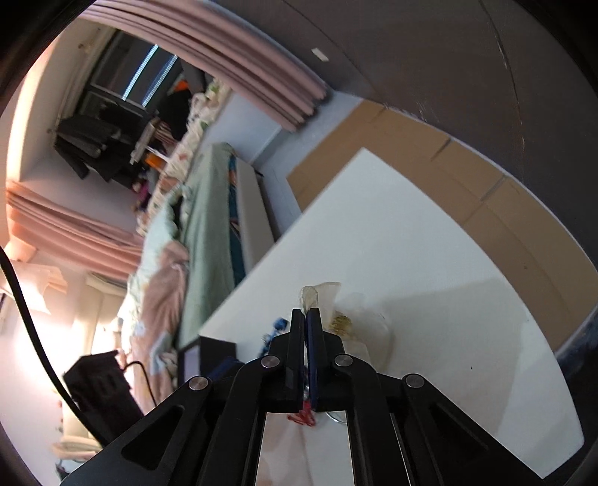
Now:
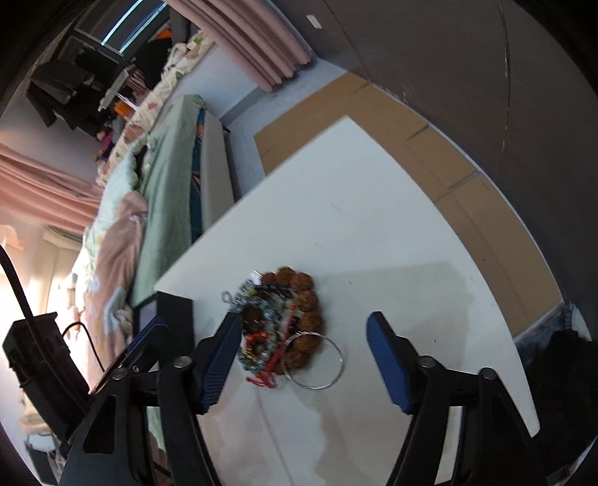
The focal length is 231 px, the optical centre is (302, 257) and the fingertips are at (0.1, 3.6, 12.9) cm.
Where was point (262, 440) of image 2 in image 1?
[300, 478]
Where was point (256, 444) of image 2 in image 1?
[298, 481]
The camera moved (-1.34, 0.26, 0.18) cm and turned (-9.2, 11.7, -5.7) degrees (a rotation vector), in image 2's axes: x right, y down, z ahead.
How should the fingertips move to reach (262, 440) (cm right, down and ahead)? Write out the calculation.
Same point in image 1: (300, 478)
Lens distortion: too large to triangulate
Depth by eye ~ 17.8 cm
Right of the camera ~ -4.1 cm
Down from the camera ~ 18.8 cm
From the fingertips = (right, down, depth) - fingertips = (-4.1, 18.8, 17.8) - (0.1, 3.6, 12.9) = (-4.2, 15.2, 4.9) cm
Would the fingertips close on that exact spot? no
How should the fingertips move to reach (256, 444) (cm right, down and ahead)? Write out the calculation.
Same point in image 1: (298, 481)
Lens distortion: too large to triangulate
Depth by eye ~ 17.9 cm
Right of the camera ~ -4.7 cm
Down from the camera ~ 19.6 cm
From the fingertips = (right, down, depth) - fingertips = (-4.7, 19.6, 17.9) - (0.1, 3.6, 12.9) = (-4.8, 16.0, 5.0) cm
Would the fingertips close on that exact spot? no
